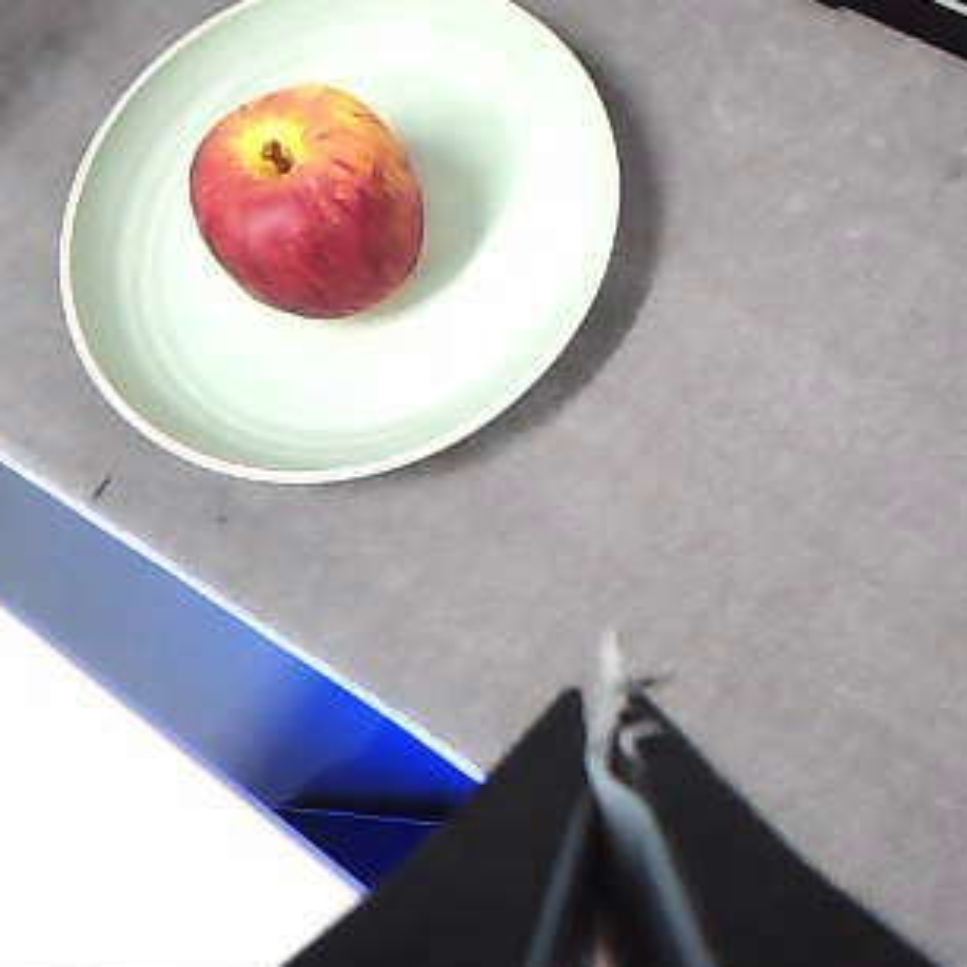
By true physical size, the smaller of the apple and the green plate at (260, 393) is the apple.
In image terms, the vertical direction the apple must move to reach the green plate at (260, 393) is down.
To bring the apple to the horizontal middle of the image, push it to the right.
